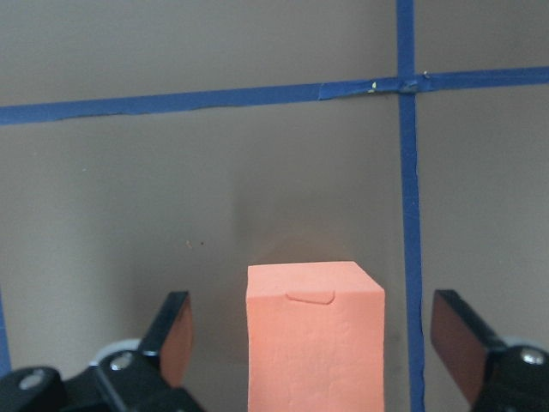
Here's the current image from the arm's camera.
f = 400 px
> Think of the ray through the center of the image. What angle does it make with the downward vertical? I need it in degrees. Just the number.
5
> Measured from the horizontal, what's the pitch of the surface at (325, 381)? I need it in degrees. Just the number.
1
